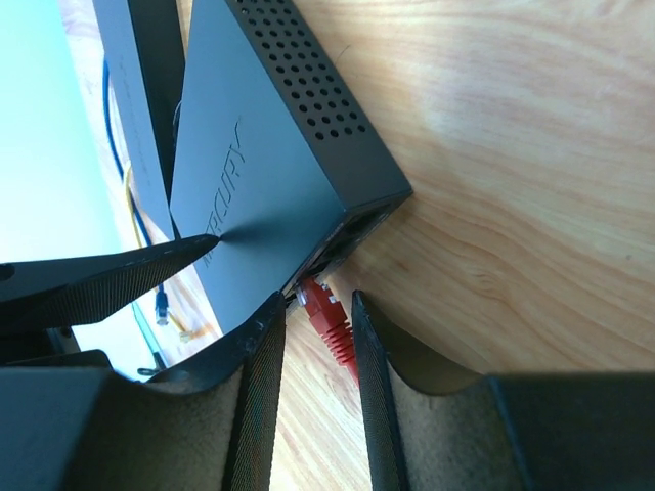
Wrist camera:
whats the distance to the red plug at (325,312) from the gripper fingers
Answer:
0.7 centimetres.
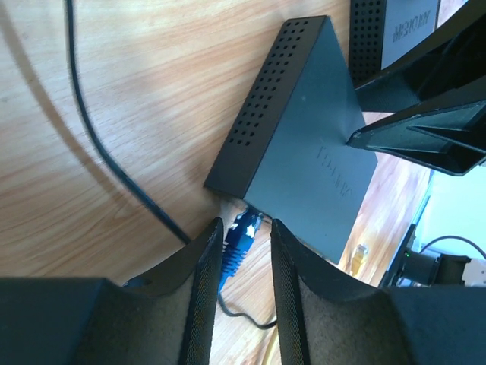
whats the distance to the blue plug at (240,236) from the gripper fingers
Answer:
0.7 centimetres.
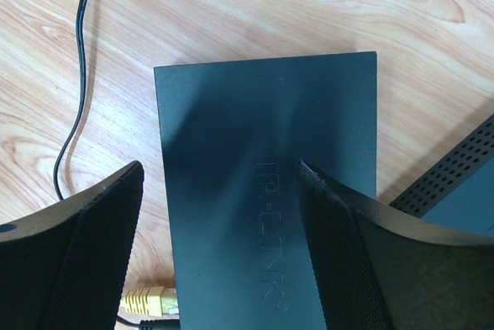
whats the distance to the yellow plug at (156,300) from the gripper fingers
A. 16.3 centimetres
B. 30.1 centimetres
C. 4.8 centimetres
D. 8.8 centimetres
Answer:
D.
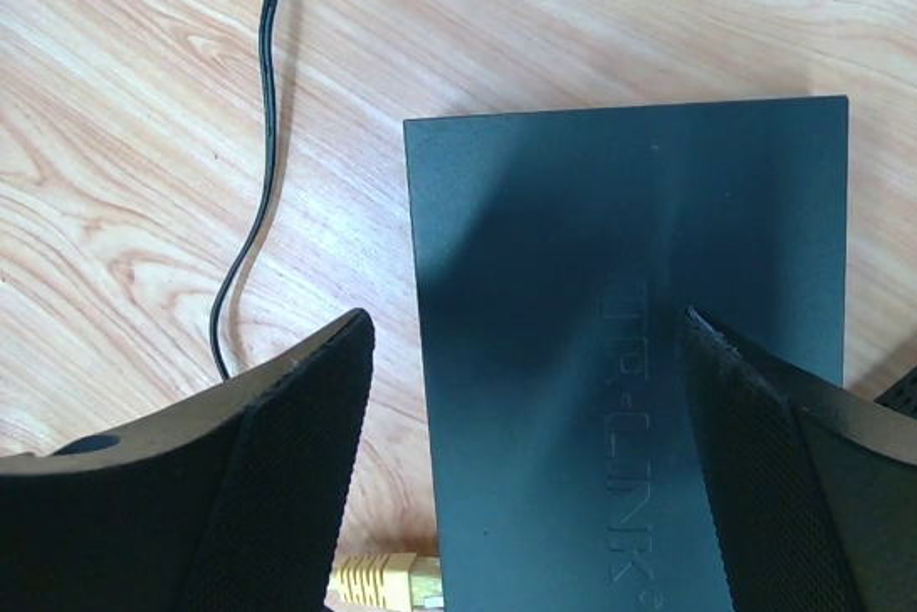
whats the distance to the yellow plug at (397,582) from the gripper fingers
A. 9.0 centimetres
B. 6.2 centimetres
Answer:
A.
